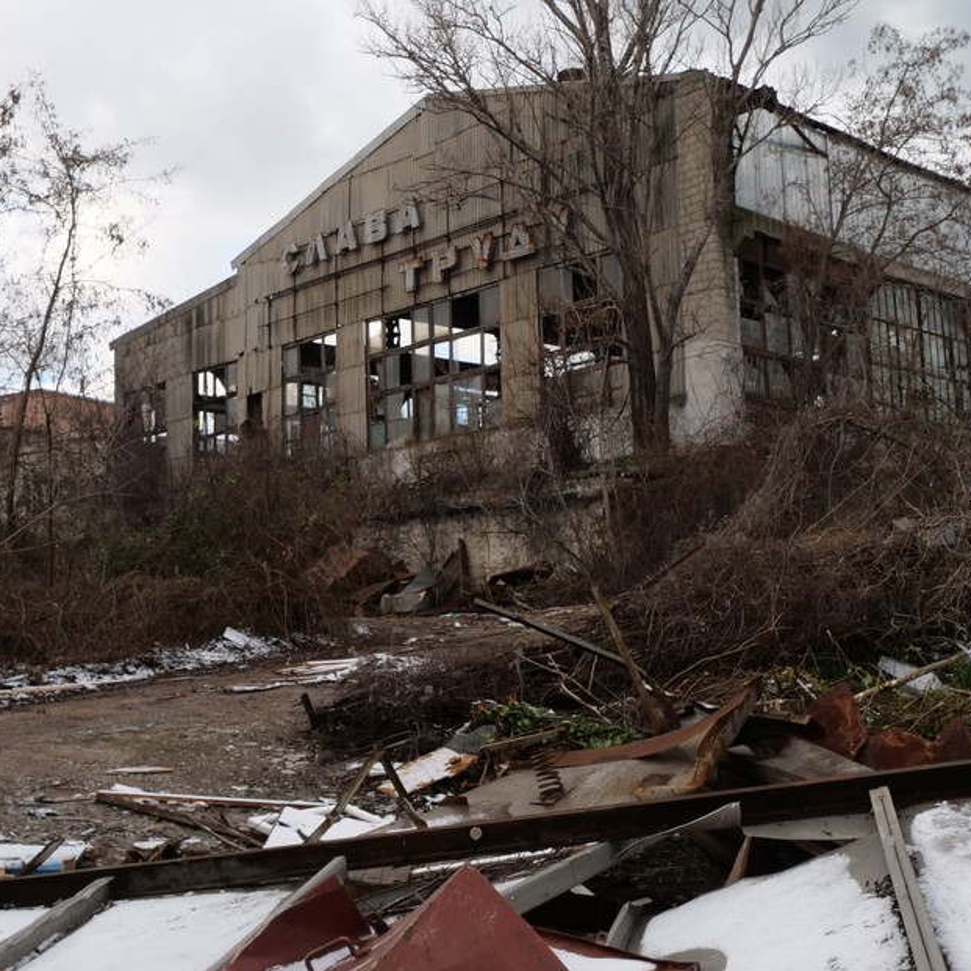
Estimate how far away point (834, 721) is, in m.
5.207
